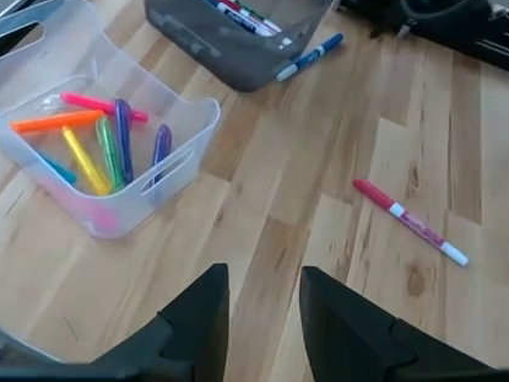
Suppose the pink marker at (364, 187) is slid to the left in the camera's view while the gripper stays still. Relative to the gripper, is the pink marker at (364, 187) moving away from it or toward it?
toward it
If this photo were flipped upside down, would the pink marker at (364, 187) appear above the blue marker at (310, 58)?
yes
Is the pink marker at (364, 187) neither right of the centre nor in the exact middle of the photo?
no
